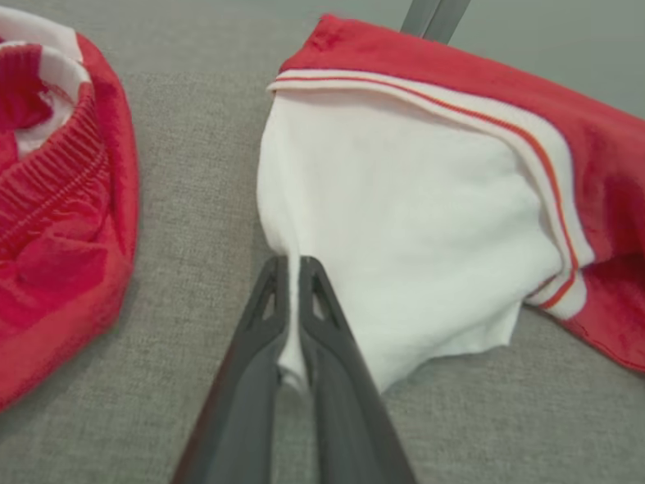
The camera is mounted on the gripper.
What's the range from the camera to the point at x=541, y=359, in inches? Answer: 6.1
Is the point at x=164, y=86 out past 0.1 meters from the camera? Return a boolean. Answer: True
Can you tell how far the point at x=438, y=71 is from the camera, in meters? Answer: 0.154
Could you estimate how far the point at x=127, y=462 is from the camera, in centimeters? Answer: 9.9
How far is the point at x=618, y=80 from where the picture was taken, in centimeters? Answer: 67.4
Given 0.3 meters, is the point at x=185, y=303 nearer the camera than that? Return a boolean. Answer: True
